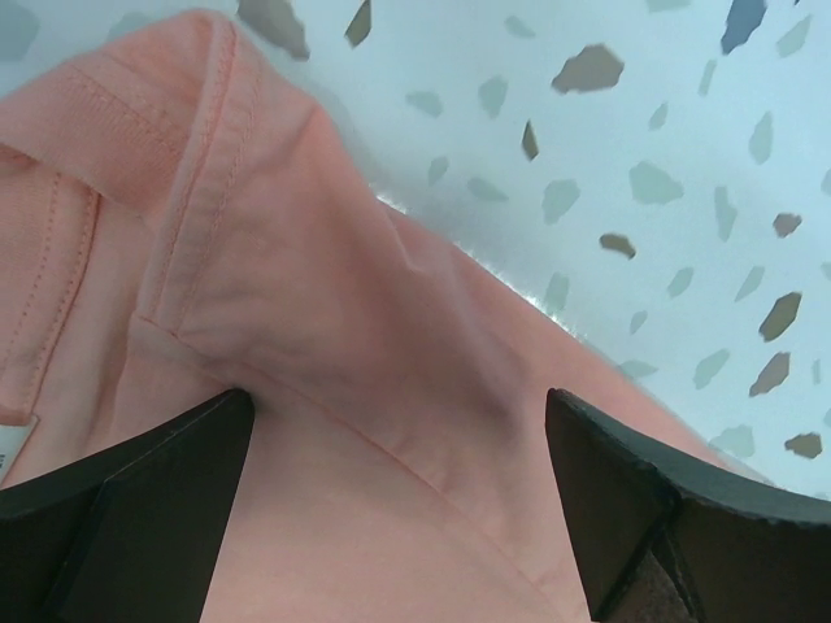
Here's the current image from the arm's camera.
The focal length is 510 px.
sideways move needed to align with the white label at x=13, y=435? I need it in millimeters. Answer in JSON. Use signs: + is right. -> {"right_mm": -101}
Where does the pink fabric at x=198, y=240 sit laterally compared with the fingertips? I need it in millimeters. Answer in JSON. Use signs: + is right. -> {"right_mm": -49}
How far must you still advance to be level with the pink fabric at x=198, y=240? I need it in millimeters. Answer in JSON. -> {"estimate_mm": 19}
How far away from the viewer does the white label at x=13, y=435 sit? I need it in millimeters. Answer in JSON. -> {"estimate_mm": 134}
